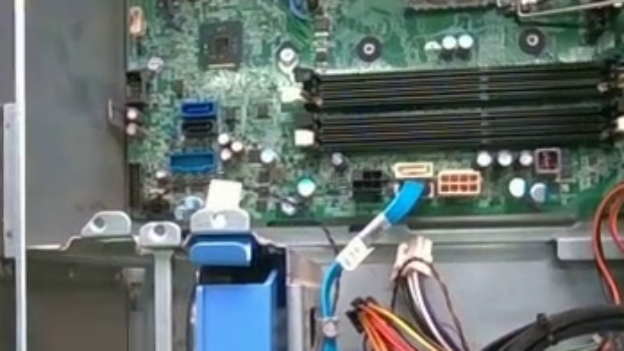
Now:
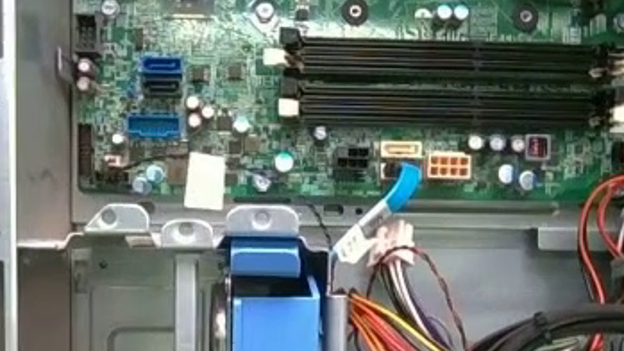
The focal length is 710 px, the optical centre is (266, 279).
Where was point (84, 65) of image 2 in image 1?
[132, 113]
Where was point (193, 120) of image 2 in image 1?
[225, 154]
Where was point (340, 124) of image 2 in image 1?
[358, 150]
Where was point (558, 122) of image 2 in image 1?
[567, 136]
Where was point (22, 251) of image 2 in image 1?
[34, 253]
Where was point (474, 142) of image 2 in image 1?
[483, 159]
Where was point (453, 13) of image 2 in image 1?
[457, 43]
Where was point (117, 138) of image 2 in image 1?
[160, 174]
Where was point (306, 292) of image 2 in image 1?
[261, 280]
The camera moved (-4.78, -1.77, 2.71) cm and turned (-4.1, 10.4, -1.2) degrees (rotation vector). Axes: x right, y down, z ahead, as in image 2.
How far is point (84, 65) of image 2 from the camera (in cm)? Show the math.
Same point in image 1: (132, 113)
Lens distortion: small
Without the rotation = (132, 113) rotated by (4.1, -10.4, 1.2) degrees = (-8, 43)
Shift in x = -8 - 84 = -92 px
Pixels from centre = -8 - 266 = -274 px
Depth = (focal length * move right - pixels from centre * move ahead) / shift = (710 * (-4.78) - (-274) * 2.71) / (-92) = (-3393.8 - (-742.54)) / (-92) = -2651.26 / (-92) = 28.8 cm
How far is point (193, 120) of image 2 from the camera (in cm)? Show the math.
Same point in image 1: (225, 154)
Lens distortion: small
Without the rotation = (225, 154) rotated by (4.1, -10.4, 1.2) degrees = (94, 94)
Shift in x = 94 - 193 = -99 px
Pixels from centre = 94 - 266 = -172 px
Depth = (focal length * move right - pixels from centre * move ahead) / shift = (710 * (-4.78) - (-172) * 2.71) / (-99) = (-3393.8 - (-466.12)) / (-99) = -2927.68 / (-99) = 29.6 cm
